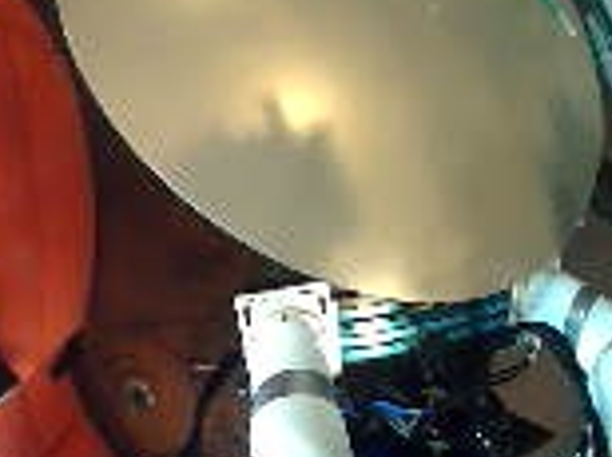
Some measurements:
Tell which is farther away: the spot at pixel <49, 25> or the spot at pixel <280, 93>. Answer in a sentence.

In terms of distance to the camera, between the spot at pixel <49, 25> and the spot at pixel <280, 93> the larger belongs to the spot at pixel <49, 25>.

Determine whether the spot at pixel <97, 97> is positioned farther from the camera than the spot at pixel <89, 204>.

Nope

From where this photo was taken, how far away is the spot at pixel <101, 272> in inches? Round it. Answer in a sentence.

The spot at pixel <101, 272> appears at a camera distance of 39 inches.

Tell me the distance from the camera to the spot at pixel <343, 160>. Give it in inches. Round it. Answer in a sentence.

The range from the camera to the spot at pixel <343, 160> is 13 inches.

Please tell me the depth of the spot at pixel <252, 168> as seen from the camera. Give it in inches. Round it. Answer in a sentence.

In this image, the depth of the spot at pixel <252, 168> is roughly 12 inches.

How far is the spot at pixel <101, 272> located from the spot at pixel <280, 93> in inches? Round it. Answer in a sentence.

The estimated distance from the spot at pixel <280, 93> to the spot at pixel <101, 272> is 43 inches.

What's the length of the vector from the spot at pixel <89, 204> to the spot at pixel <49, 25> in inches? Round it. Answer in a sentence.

The distance separating the spot at pixel <89, 204> and the spot at pixel <49, 25> is roughly 34 inches.

